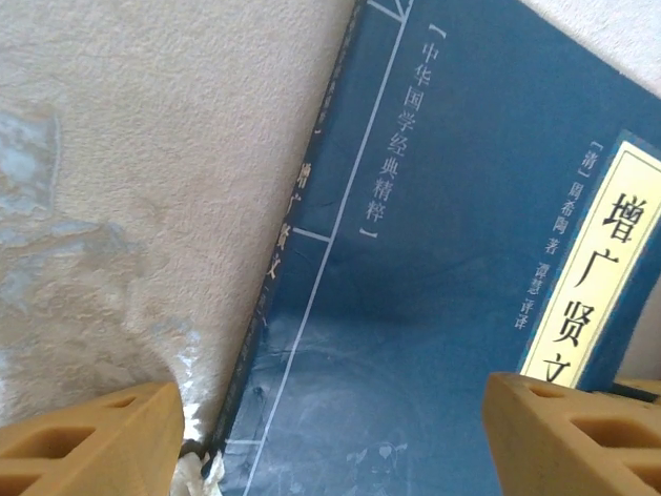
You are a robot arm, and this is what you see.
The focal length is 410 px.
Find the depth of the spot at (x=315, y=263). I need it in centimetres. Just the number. 9.6
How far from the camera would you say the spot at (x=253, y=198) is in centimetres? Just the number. 9.3
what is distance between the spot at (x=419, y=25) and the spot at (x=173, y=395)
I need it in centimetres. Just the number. 9.9
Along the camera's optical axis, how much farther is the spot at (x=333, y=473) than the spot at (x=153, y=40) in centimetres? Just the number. 3.6
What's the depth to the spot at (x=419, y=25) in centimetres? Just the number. 9.2
